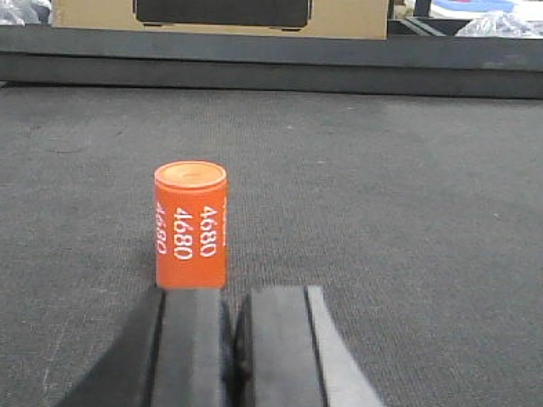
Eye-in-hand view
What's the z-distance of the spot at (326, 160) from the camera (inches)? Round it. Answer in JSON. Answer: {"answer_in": 27}
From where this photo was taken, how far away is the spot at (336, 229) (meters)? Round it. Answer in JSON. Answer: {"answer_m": 0.54}
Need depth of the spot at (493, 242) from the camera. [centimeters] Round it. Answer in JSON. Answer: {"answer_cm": 53}
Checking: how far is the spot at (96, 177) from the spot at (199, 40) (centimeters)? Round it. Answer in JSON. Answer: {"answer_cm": 33}
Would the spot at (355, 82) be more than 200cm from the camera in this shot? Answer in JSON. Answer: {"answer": false}
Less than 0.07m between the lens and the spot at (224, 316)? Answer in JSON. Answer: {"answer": false}
